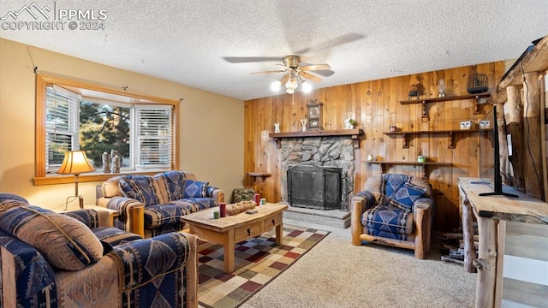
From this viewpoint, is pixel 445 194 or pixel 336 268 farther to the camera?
pixel 445 194

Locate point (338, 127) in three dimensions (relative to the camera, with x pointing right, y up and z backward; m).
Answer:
(1.20, 0.50, -4.70)

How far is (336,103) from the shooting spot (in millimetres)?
4707

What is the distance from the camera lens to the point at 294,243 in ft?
11.0

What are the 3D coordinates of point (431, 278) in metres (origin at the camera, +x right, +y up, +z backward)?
(1.51, -1.20, -2.44)

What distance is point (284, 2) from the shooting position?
2.07 metres

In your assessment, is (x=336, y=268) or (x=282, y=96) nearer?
(x=336, y=268)

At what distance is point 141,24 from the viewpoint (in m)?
2.42

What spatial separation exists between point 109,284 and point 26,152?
2.59 meters

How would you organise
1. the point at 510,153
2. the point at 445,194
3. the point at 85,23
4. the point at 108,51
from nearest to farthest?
1. the point at 510,153
2. the point at 85,23
3. the point at 108,51
4. the point at 445,194

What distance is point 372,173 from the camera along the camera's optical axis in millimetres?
4336

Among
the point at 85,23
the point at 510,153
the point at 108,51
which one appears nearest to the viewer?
the point at 510,153

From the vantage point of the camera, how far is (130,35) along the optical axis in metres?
2.64

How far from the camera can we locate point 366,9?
217cm

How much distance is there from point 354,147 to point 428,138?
1.13 meters

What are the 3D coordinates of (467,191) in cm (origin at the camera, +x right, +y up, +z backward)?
(154, -30, -201)

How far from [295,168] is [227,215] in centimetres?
240

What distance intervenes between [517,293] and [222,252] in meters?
2.60

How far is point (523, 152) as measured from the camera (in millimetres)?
1771

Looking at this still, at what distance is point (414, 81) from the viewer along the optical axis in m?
3.98

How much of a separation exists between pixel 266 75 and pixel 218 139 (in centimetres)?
185

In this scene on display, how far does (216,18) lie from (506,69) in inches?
148

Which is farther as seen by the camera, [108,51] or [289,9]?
[108,51]
